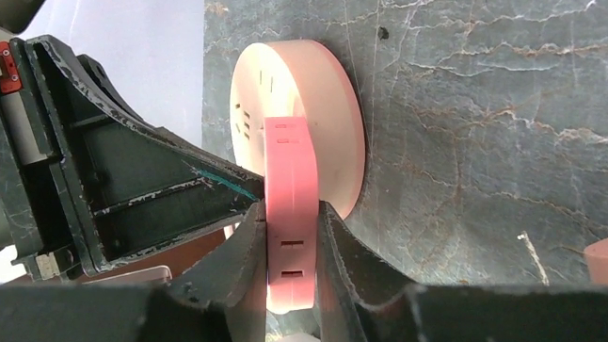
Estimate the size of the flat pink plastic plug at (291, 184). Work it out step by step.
Actual size ~ 6.7 cm
Edge pixels: (290, 117), (294, 309)
Apparent size = sqrt((294 - 290)**2 + (309 - 117)**2) = 192 px
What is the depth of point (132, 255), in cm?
16.9
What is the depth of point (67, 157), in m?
0.161
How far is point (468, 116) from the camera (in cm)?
13.2
